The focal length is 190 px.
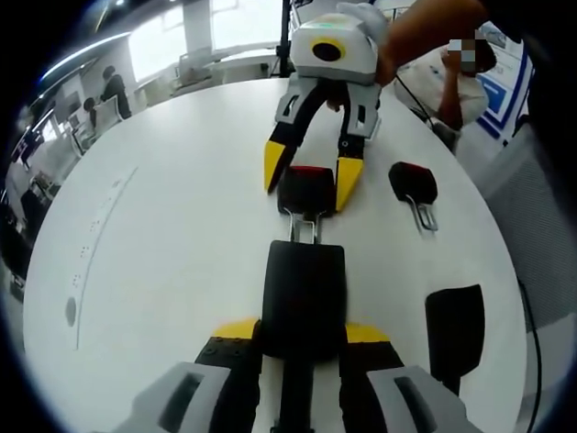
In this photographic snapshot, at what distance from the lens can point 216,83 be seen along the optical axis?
5.583 feet

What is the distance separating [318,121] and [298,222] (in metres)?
0.213

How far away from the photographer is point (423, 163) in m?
0.238

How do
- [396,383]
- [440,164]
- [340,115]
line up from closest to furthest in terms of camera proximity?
[396,383], [440,164], [340,115]

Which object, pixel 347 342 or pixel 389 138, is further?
pixel 389 138

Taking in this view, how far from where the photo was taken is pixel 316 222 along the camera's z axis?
0.169 meters

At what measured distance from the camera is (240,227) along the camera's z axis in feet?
0.569

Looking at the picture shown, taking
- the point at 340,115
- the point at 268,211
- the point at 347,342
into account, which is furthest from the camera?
the point at 340,115

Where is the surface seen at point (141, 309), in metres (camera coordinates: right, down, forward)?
(-0.134, 0.079, 0.124)

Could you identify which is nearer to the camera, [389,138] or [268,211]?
[268,211]

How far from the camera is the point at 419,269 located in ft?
0.469

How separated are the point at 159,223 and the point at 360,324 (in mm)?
215

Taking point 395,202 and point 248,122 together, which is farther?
point 248,122

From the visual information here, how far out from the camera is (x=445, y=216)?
0.178m

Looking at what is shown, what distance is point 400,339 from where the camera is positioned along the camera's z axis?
0.109m

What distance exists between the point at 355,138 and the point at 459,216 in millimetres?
171

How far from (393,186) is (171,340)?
0.860 ft

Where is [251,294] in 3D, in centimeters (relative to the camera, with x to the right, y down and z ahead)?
(-2.8, 5.8, 13.7)

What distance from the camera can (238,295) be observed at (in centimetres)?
13.6

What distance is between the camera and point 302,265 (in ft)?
0.405

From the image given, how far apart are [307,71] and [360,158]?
105 millimetres

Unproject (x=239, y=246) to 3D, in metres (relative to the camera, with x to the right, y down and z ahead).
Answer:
(-0.042, 0.025, 0.162)

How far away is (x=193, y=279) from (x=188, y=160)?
0.178 metres
